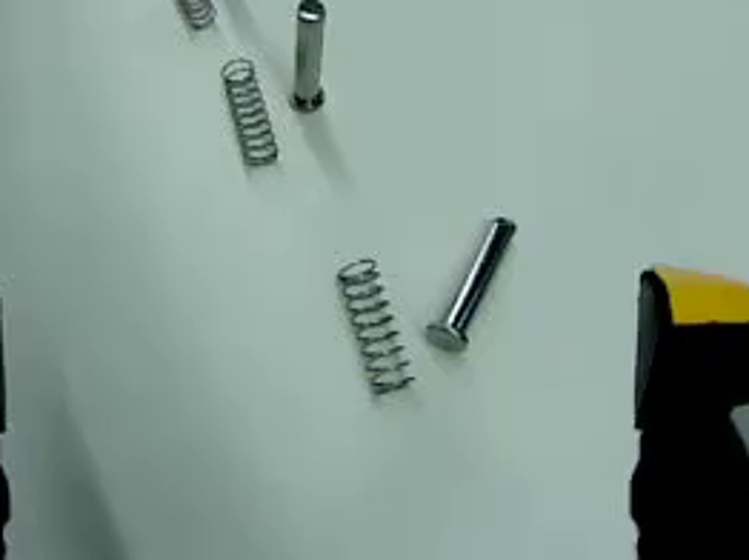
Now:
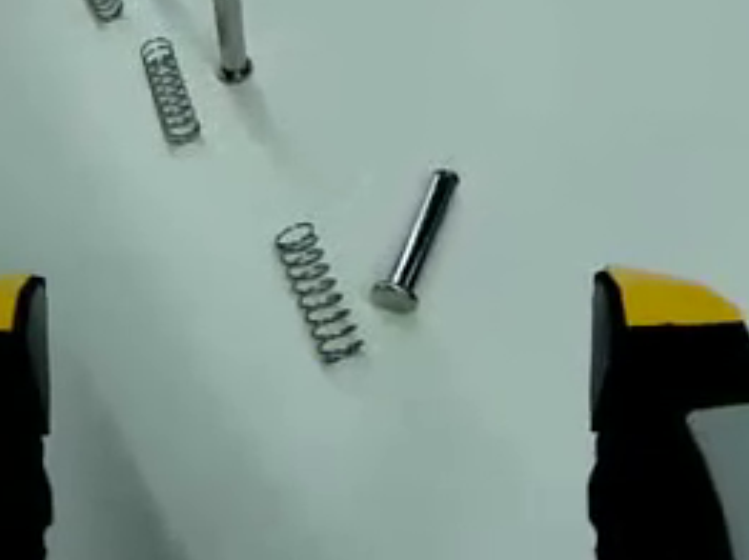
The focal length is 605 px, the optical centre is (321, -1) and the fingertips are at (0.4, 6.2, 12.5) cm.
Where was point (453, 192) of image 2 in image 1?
[509, 241]
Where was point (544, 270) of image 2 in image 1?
[588, 316]
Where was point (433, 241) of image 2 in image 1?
[487, 286]
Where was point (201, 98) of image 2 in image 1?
[278, 123]
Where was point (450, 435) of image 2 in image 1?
[486, 472]
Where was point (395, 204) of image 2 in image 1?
[454, 248]
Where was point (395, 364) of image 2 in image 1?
[443, 402]
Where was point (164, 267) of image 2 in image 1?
[230, 288]
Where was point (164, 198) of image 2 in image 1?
[237, 220]
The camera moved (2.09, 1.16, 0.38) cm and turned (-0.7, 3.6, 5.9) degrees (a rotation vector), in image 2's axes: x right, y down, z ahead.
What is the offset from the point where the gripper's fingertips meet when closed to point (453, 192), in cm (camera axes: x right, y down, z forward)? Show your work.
In image 1: (509, 241)
Lens distortion: too large to triangulate
Depth by eye ≈ 22.2 cm
Right of the camera ≈ 5.1 cm
Down from the camera ≈ 7.5 cm
From the fingertips = (right, down, depth) − fingertips = (5.1, 7.5, 22.2) − (0.4, 6.2, 12.5) = (4.7, 1.3, 9.7) cm
Is that point where the fingertips would close? no
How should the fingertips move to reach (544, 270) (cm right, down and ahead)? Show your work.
In image 1: (588, 316)
Lens distortion: too large to triangulate
Depth by eye ≈ 20.2 cm
Right of the camera ≈ 8.4 cm
Down from the camera ≈ 10.3 cm
From the fingertips = (right, down, depth) − fingertips = (8.4, 10.3, 20.2) − (0.4, 6.2, 12.5) = (8.0, 4.1, 7.7) cm
Is that point where the fingertips would close? no
